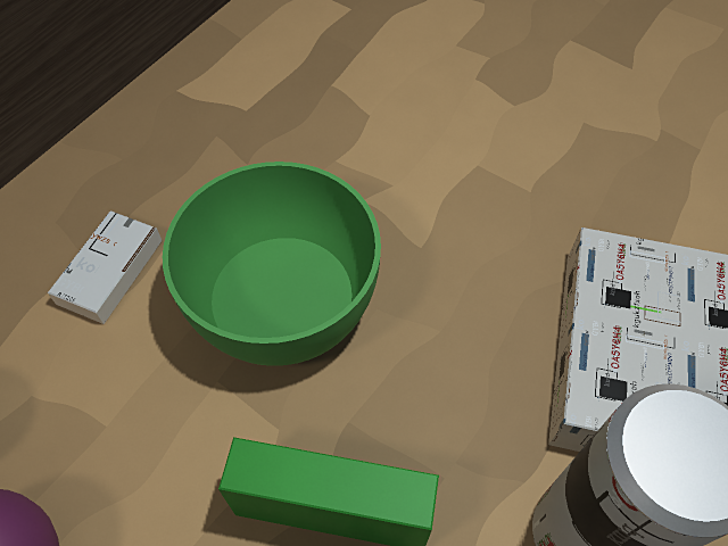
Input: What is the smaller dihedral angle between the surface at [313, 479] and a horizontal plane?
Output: 0 degrees
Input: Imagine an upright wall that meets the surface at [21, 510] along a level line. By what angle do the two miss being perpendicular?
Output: 63 degrees
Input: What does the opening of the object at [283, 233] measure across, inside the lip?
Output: 109 millimeters
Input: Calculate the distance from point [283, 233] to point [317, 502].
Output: 182 millimeters
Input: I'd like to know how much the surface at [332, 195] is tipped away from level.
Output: 85 degrees
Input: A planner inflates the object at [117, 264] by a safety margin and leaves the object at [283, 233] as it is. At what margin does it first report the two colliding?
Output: 37 millimeters
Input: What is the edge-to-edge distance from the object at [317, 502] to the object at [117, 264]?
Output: 125 millimeters
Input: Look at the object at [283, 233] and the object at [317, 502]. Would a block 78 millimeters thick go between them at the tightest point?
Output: no
